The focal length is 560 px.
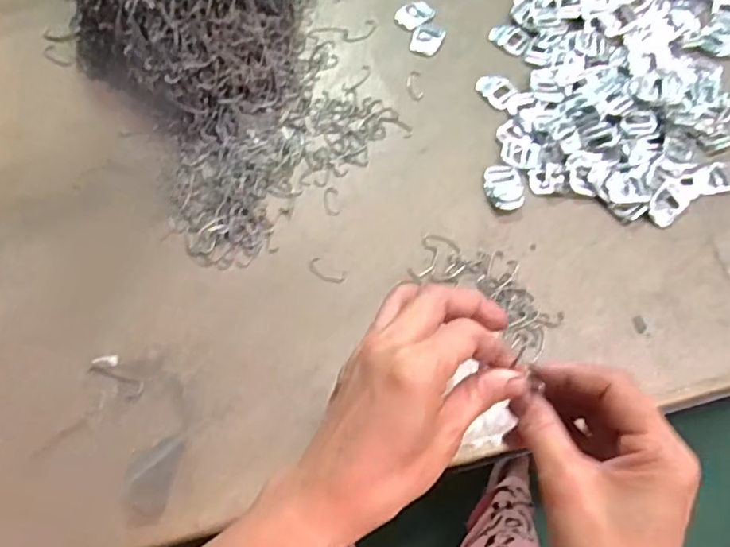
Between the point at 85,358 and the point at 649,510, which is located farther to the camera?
the point at 85,358

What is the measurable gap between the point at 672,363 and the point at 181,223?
1.355ft

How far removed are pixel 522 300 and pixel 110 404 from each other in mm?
327

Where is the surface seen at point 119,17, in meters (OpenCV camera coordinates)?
(-0.214, -0.223, 0.487)

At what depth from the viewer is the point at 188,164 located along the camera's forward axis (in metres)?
0.497

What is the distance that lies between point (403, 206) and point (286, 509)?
0.987ft

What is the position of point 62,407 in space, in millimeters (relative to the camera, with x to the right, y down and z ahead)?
(-224, 99, 414)

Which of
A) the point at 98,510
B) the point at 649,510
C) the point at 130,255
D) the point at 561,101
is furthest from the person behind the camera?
the point at 561,101

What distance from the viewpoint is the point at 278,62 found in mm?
534

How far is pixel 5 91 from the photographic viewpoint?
0.532 meters

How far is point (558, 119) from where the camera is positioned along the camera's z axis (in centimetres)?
51.1

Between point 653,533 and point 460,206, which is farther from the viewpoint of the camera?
point 460,206

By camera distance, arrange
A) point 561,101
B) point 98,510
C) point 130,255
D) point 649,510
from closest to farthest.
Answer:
1. point 649,510
2. point 98,510
3. point 130,255
4. point 561,101

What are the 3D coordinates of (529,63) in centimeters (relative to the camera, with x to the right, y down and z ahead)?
(16.2, -20.8, 55.3)

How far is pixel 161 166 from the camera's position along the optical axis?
1.625ft

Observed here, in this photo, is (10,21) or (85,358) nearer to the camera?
(85,358)

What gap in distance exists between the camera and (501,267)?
1.526 feet

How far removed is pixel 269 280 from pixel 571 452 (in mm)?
277

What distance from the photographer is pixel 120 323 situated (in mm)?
443

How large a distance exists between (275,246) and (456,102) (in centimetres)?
22.6

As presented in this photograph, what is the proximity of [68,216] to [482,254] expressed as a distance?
353 mm

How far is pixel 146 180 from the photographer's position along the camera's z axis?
49.0 cm

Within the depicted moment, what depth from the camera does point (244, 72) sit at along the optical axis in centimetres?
51.6
